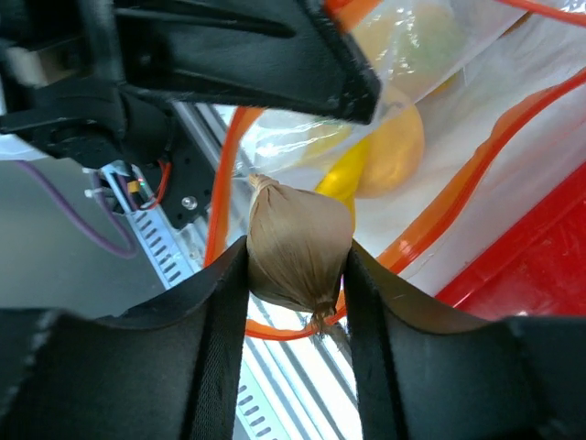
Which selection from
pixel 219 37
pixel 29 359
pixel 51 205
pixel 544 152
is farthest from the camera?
pixel 51 205

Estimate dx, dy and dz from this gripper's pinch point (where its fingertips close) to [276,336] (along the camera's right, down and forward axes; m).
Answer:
(-0.018, 0.086, 0.172)

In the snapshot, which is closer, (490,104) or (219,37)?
(219,37)

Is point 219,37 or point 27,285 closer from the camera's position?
point 219,37

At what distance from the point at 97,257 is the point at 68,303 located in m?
0.079

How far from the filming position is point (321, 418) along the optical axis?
31.4cm

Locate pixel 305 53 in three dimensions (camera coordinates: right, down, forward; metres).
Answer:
(0.002, -0.049, 0.104)

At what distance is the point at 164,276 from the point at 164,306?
319mm

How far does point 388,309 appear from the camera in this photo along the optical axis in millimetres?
90

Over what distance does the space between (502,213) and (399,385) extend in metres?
0.230

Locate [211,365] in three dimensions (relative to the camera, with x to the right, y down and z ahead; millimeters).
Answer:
(-24, 39, 98)

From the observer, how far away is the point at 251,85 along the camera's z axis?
11.2cm

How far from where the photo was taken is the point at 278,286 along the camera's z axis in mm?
136

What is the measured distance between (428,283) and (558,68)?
0.594 ft

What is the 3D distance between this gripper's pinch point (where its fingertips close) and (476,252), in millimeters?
183

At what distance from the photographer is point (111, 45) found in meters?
0.107

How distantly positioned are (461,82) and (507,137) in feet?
0.181

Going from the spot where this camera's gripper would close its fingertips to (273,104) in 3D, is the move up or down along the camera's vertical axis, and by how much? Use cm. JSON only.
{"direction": "up", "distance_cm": 5.5}

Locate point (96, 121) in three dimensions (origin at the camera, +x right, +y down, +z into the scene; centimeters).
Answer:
(-15.2, -7.7, 27.0)

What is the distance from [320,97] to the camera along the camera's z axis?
0.111m

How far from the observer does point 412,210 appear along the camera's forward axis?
0.944 feet

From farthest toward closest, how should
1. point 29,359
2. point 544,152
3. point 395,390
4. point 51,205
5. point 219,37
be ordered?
point 51,205 → point 544,152 → point 219,37 → point 395,390 → point 29,359

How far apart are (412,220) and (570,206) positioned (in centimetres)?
10.6

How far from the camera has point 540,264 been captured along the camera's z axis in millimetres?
252

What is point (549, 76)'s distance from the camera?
255 mm

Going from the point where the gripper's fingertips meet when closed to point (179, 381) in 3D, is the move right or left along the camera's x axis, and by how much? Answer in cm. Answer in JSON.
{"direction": "left", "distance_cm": 2.3}
